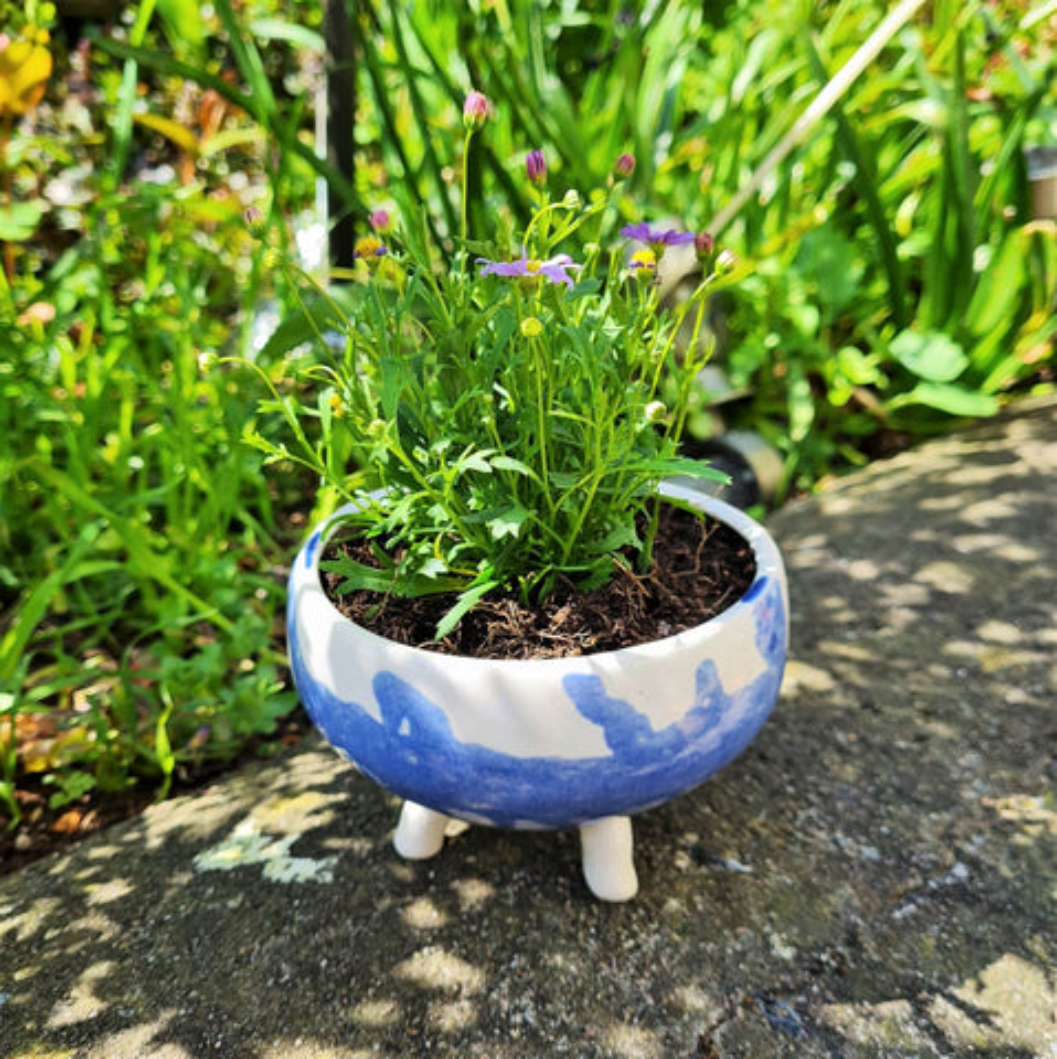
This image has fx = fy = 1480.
Q1. How far does the camera sit from the blue and white planter at (543, 713)?
A1. 35.4 cm

Q2. How wide should I open the fingers to get around the blue and white planter at (543, 713)?
A2. 11.2 cm

Q3. Set the gripper width for the green plant at (499, 398): how wide is it?
A3. 13.0 cm

